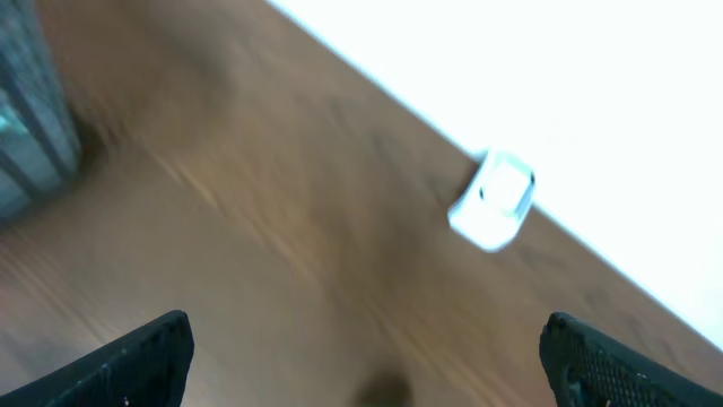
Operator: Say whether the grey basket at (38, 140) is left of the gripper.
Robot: Yes
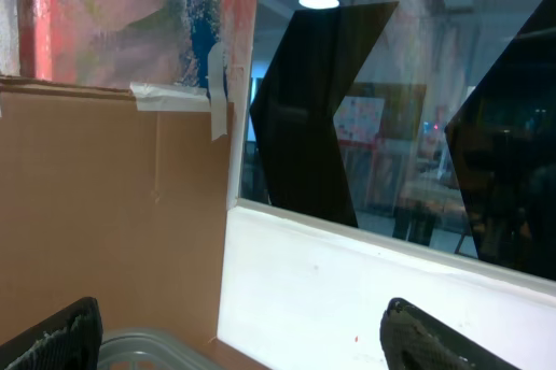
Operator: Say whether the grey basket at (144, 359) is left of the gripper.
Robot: Yes
